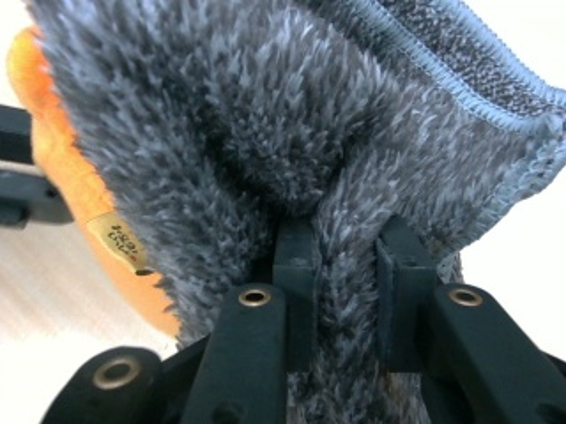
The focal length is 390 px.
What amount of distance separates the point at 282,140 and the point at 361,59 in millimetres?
26

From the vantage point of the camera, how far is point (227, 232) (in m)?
0.086

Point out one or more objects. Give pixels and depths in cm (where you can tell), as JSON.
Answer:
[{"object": "tag", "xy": [119, 239]}, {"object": "toy", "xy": [52, 177]}, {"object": "cloth", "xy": [283, 113], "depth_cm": 8.0}]

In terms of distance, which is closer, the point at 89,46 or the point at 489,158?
the point at 89,46

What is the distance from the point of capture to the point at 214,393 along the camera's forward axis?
0.051m

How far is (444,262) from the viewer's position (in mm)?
104

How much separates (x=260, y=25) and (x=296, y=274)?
0.161 feet

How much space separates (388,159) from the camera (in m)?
0.088

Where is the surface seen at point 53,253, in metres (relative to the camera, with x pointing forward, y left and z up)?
(0.212, 0.123, -0.022)

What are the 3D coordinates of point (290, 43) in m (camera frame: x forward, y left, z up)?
(0.077, -0.002, 0.034)

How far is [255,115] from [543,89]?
79 millimetres

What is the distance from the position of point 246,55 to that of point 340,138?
27 millimetres

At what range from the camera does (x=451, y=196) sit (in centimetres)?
9.4

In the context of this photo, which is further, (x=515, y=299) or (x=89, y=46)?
(x=515, y=299)

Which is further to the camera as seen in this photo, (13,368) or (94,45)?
(13,368)

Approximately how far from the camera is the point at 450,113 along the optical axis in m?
0.096

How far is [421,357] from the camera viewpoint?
0.239 feet

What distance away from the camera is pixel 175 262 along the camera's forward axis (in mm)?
88
